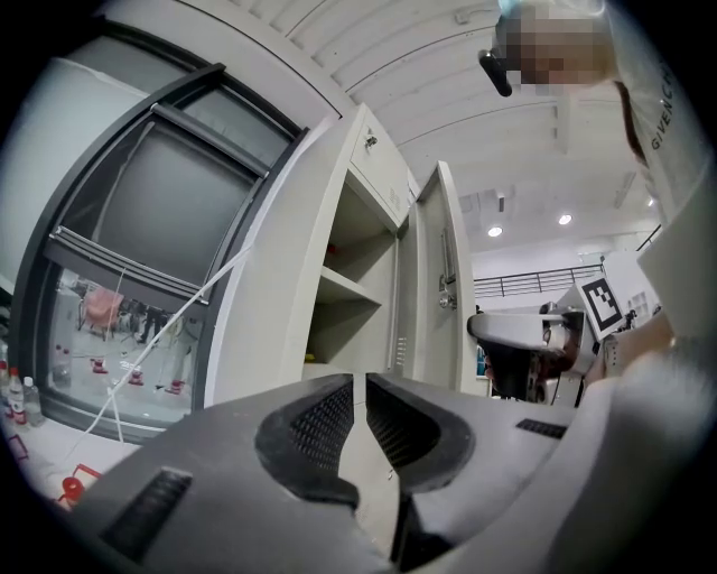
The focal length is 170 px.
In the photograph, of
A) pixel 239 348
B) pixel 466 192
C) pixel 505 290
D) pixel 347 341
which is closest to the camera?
pixel 239 348

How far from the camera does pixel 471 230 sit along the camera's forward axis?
5.044 m

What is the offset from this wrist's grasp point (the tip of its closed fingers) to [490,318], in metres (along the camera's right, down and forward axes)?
(0.127, -0.019, 0.038)

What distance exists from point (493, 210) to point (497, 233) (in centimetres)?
116.2

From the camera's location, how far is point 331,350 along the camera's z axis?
1.779 feet

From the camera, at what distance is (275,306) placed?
9.43 inches

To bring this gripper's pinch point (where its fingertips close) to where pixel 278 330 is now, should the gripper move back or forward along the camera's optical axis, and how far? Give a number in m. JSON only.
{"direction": "forward", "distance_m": 0.100}

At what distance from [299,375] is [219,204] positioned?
43.60 inches

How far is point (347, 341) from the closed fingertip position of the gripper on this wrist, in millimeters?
422

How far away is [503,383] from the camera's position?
0.490 feet

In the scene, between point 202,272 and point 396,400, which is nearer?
point 396,400

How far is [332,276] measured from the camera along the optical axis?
33.1 cm

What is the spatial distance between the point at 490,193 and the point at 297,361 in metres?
5.652

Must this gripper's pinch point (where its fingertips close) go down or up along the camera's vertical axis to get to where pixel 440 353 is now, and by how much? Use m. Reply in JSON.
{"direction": "down", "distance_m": 0.043}

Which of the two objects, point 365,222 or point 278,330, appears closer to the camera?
point 278,330

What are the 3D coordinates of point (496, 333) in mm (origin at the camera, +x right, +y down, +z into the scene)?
(139, 48, 140)

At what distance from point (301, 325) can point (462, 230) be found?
26.6 centimetres

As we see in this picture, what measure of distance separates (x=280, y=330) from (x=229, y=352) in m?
0.290

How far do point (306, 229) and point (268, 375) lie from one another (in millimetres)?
223

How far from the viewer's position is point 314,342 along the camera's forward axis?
60.6cm

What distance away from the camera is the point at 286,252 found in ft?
0.923

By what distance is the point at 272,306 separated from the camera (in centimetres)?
24.3

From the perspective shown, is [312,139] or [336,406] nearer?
[336,406]

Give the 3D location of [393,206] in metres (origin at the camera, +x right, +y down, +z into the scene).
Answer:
(0.108, -0.248, 0.496)

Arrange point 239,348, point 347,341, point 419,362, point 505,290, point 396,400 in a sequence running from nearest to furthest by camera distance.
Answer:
1. point 396,400
2. point 419,362
3. point 239,348
4. point 347,341
5. point 505,290

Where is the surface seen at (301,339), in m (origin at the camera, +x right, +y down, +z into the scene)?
(-0.074, 0.069, 0.206)

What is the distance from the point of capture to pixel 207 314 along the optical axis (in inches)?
23.03
